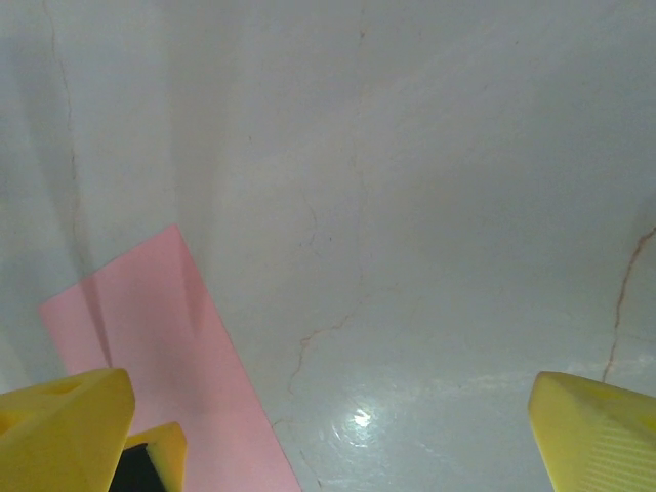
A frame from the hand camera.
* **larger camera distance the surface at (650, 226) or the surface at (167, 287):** surface at (167, 287)
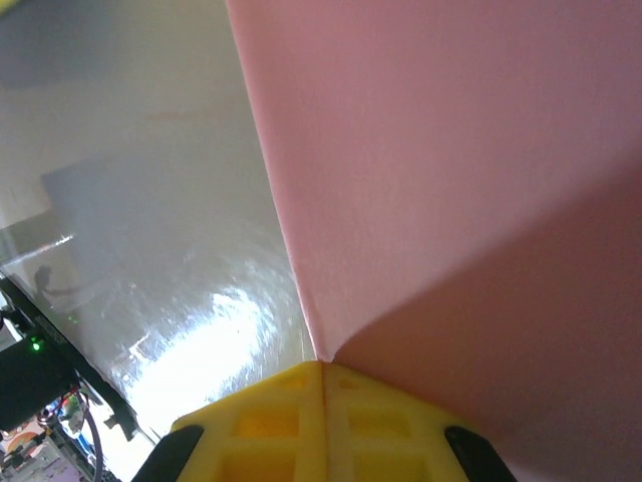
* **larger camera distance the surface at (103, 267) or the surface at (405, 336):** surface at (103, 267)
